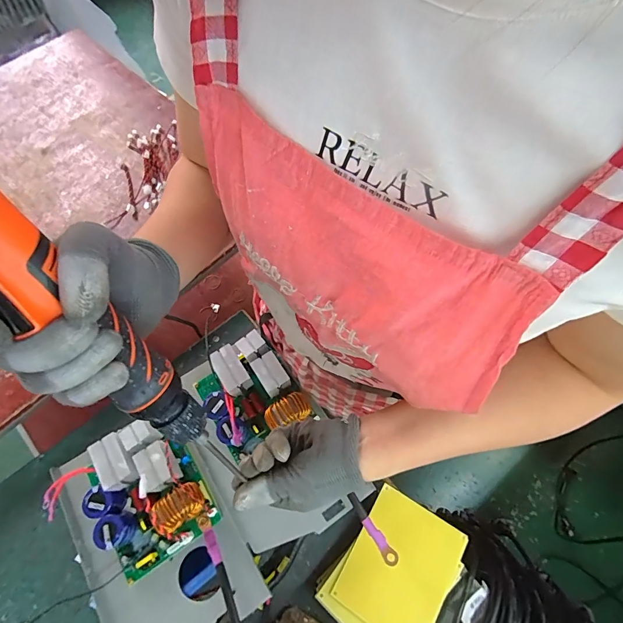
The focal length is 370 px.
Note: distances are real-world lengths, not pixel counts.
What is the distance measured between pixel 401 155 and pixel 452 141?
0.087ft

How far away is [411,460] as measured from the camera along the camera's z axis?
1.059 feet

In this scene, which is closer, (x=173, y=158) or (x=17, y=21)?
(x=173, y=158)

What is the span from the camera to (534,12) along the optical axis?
13.4 centimetres

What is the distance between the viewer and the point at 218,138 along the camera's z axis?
249mm

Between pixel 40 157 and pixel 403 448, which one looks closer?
pixel 403 448

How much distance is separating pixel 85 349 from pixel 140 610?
403mm

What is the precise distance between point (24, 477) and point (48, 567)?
133 mm

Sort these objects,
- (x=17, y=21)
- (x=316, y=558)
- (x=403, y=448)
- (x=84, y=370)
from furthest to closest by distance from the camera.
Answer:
1. (x=17, y=21)
2. (x=316, y=558)
3. (x=403, y=448)
4. (x=84, y=370)

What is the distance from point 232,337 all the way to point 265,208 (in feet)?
1.476

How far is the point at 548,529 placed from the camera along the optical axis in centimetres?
112.8

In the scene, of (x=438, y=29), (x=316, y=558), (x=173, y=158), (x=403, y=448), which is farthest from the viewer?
(x=173, y=158)

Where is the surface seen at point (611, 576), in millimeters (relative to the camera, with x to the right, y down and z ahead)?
(857, 756, 1063)

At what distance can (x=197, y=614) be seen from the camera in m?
0.430

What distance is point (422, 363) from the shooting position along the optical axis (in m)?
0.214

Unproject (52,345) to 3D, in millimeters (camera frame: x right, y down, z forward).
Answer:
(-126, 17, 182)

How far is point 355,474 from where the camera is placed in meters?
0.316

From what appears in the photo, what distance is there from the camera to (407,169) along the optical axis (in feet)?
0.625

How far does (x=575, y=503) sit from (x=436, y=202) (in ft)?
4.655

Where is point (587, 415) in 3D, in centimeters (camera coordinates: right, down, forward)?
(22.2, 8.4, 30.0)

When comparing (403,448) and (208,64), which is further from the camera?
(403,448)

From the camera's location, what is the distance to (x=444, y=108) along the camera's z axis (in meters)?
0.166

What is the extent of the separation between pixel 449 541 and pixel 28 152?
1.048 m
